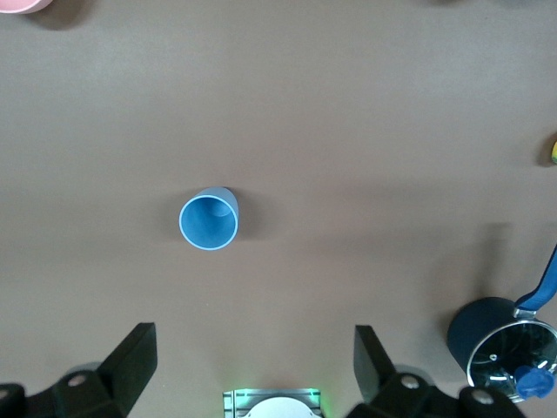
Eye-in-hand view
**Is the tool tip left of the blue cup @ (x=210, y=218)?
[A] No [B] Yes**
A

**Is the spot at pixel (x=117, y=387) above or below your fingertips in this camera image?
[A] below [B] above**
A

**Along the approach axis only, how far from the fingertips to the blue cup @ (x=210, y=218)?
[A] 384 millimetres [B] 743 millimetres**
A

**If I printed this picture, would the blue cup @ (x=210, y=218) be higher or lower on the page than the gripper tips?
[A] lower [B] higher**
B

